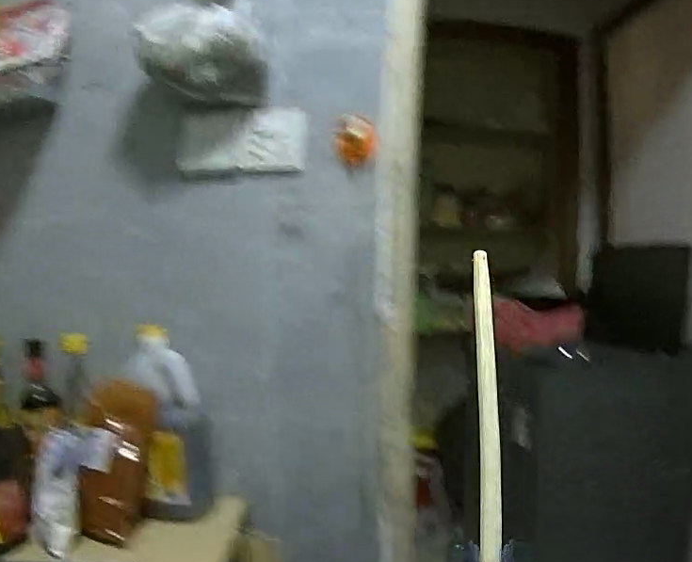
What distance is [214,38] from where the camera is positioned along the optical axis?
28.54 inches

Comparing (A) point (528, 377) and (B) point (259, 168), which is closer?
(B) point (259, 168)

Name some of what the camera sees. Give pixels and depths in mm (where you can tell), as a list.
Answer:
- pale wooden chopstick [491, 454]
- open doorway [574, 228]: 2040 mm

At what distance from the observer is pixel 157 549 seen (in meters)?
0.618

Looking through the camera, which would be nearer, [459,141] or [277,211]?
[277,211]

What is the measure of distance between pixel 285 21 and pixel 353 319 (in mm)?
467

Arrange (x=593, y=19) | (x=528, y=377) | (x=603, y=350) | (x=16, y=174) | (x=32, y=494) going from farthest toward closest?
(x=593, y=19) → (x=603, y=350) → (x=528, y=377) → (x=16, y=174) → (x=32, y=494)

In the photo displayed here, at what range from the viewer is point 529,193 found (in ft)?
7.103

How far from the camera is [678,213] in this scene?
144.1 centimetres

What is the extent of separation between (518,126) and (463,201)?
37.0 centimetres

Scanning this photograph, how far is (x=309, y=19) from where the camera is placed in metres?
0.821

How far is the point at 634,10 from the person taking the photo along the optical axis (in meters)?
1.688

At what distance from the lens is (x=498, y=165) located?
7.148 feet

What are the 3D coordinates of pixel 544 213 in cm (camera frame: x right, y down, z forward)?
(75.3, -28.1, 214.8)

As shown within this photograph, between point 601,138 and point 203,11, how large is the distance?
5.479 ft

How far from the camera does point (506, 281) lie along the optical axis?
212.6 centimetres

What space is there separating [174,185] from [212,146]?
7.6 centimetres

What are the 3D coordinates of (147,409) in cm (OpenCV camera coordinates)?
(-25.9, 14.9, 69.8)
